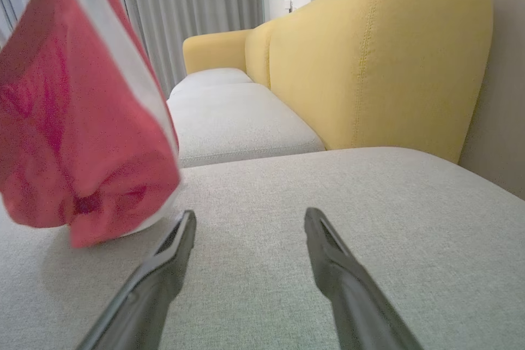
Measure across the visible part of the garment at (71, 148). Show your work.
True span ≈ 18.1 cm
Opposite edges: (22, 14), (105, 240)
Span in pixels = √((105 - 22)² + (240 - 14)²) = 241 px
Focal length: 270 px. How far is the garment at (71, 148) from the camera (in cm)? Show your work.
Depth = focal length × true span / span in pixels = 270 × 18.1 / 241 = 20.3 cm
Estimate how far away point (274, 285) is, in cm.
22.5
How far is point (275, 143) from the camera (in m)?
0.654
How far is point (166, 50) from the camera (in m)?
3.248
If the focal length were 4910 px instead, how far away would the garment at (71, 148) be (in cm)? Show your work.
Depth = focal length × true span / span in pixels = 4910 × 18.1 / 241 = 368.8 cm
